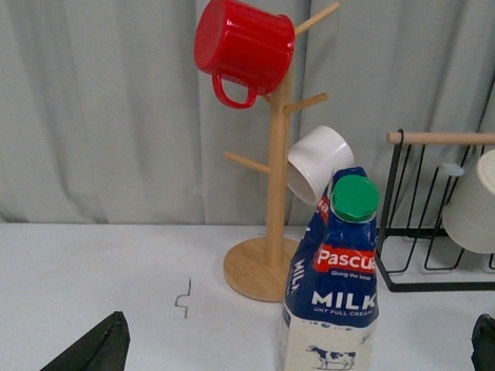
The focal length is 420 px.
The cup at pixel (244,45): how wide? Tell me briefly.

8.8 centimeters wide.

